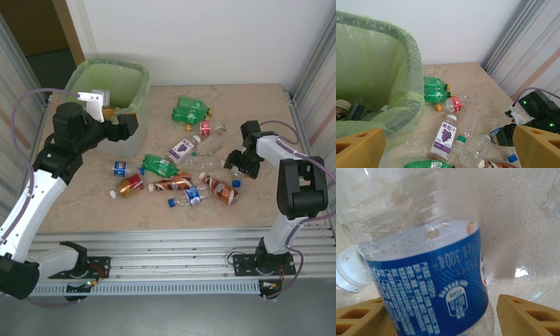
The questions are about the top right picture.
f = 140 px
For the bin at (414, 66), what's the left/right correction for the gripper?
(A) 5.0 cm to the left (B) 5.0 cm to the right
(A)
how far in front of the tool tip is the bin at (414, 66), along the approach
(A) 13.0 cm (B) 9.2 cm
(A)
